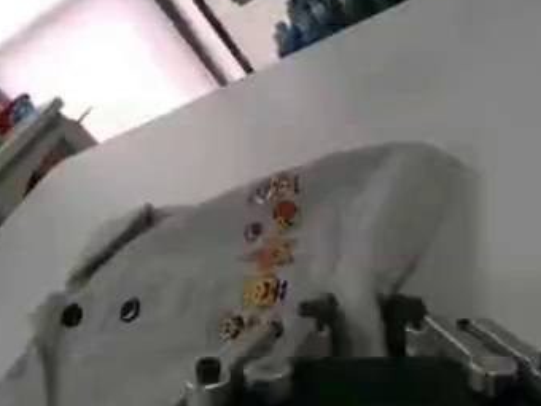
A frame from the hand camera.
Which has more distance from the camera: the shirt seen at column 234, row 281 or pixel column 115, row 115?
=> pixel column 115, row 115
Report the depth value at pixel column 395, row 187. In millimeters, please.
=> roughly 256 millimeters
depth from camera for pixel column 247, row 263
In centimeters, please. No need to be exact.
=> roughly 30 centimeters
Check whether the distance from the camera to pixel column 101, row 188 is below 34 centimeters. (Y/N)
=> N
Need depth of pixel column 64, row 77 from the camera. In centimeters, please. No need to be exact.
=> roughly 271 centimeters
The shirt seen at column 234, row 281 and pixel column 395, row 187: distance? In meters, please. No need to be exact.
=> roughly 0.10 meters
